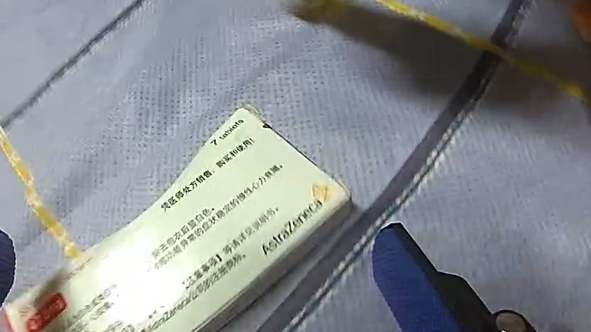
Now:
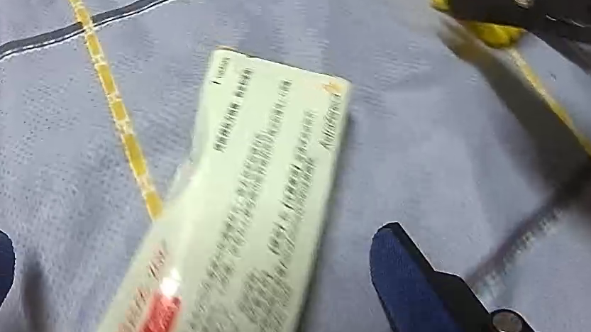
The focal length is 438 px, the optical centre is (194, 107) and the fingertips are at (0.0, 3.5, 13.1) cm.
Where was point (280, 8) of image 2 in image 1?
[146, 49]
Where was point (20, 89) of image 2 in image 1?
out of view
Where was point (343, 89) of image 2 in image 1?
[216, 97]
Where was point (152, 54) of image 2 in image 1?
[52, 136]
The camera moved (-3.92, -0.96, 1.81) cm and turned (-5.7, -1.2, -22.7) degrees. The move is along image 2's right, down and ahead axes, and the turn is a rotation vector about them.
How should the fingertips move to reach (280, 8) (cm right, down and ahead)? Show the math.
In image 1: (146, 49)
Lens distortion: small
Corrected for the turn = (146, 49) rotated by (5.7, 1.2, 22.7) degrees = (189, -7)
Parallax in x = 189 − 280 = -91 px
Pixels from centre = 189 − 194 = -5 px
Depth = (focal length × move right − pixels from centre × move ahead) ÷ parallax = (438 × (-3.92) − (-5) × 1.81) ÷ (-91) = (-1716.96 − (-9.05)) ÷ (-91) = -1707.91 ÷ (-91) = 18.8 cm
Right of the camera ≈ 3.8 cm
Down from the camera ≈ -4.4 cm
From the fingertips = (right, down, depth) − fingertips = (3.8, -4.4, 18.8) − (0.0, 3.5, 13.1) = (3.8, -7.9, 5.7) cm
Between the fingers? no
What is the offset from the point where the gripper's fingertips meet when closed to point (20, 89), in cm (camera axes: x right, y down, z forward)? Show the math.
In image 1: out of view, so can't triangulate
Depth by eye ≈ 16.5 cm
Right of the camera ≈ -6.9 cm
Down from the camera ≈ -0.7 cm
From the fingertips = (right, down, depth) − fingertips = (-6.9, -0.7, 16.5) − (0.0, 3.5, 13.1) = (-6.9, -4.2, 3.4) cm
Between the fingers? no
